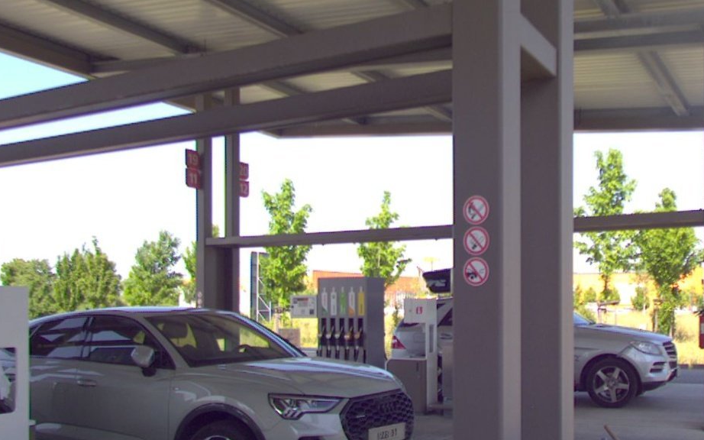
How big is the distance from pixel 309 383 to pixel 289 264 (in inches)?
965

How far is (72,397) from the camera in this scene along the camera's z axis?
6171mm

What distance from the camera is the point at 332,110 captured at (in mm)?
4051

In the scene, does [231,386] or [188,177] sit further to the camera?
[188,177]

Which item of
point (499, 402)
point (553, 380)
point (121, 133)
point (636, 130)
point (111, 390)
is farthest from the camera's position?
point (636, 130)

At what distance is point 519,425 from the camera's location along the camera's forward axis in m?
9.48

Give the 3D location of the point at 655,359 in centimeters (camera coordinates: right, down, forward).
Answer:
(441, 195, 1063)

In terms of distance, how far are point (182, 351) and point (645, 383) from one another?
7.36m

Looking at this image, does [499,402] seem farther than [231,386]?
Yes

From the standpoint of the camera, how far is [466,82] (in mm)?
2801

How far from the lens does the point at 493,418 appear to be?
10.0 metres

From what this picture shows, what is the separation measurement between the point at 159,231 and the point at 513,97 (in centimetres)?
3981

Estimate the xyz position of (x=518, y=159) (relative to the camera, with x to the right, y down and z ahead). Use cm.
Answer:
(58, -20, 264)

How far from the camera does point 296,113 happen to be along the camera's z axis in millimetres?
4093

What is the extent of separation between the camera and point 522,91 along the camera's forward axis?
257cm

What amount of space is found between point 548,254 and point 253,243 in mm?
22691

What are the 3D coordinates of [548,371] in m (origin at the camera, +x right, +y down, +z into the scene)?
(3.00, 2.23, 11.26)

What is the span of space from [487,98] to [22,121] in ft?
9.10

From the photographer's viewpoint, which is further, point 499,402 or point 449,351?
point 449,351

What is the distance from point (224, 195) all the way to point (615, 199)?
48.3 feet

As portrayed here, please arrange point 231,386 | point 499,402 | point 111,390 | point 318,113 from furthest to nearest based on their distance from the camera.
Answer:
point 499,402 → point 111,390 → point 231,386 → point 318,113

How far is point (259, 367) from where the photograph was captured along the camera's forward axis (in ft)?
18.5

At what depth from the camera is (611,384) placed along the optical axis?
10769 millimetres
